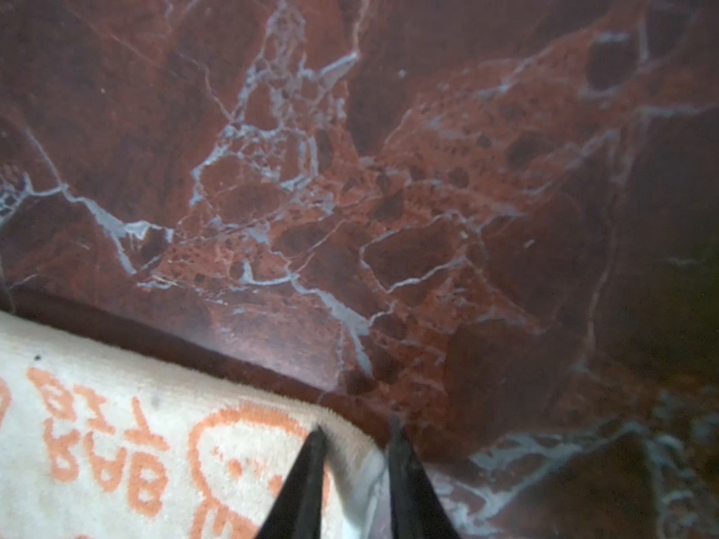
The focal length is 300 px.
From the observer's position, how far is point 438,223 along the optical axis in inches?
3.39

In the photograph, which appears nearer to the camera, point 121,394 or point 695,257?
point 695,257

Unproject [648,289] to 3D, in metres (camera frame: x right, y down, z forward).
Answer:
(0.074, 0.005, 0.080)

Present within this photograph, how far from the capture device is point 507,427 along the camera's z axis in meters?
0.090

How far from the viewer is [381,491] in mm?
97

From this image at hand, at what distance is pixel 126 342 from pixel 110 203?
0.047 metres

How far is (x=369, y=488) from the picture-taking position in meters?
0.096

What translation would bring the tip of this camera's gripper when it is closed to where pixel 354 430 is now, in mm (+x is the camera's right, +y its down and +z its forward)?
(2, -3, 4)

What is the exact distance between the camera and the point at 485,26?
0.256 feet

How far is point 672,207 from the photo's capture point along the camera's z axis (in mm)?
77

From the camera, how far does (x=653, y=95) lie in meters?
0.074

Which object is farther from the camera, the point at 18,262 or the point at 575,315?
the point at 18,262

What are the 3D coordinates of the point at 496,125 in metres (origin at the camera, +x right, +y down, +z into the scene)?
(0.036, -0.035, 0.081)

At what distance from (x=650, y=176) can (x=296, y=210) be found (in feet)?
0.302

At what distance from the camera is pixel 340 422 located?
0.098m

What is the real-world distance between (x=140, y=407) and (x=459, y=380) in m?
0.107

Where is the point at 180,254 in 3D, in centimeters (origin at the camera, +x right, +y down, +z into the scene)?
(-6.0, -0.5, 10.0)

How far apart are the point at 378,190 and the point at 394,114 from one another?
20 mm

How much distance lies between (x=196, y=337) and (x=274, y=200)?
5.3 centimetres

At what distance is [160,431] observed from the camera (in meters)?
0.103

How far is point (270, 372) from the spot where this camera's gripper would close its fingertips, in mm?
33

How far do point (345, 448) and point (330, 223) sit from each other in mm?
66

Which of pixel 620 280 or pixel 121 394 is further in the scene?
pixel 121 394

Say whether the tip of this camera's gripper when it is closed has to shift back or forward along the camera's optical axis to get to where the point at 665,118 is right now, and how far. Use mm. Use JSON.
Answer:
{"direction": "back", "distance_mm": 19}

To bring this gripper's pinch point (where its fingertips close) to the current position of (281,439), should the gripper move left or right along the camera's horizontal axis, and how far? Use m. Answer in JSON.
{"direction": "left", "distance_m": 0.022}
